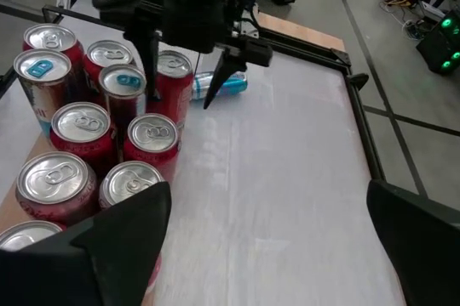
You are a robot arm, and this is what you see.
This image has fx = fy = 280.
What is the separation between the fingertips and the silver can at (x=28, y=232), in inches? 8.4 in.
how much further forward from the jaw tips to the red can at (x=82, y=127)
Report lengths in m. 0.179 m.
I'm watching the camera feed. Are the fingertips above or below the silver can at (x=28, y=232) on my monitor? Above.
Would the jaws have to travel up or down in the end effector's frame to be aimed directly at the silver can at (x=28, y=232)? Down.
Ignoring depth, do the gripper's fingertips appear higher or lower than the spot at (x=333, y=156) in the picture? Lower.
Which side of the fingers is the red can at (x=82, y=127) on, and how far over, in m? 0.174 m left.
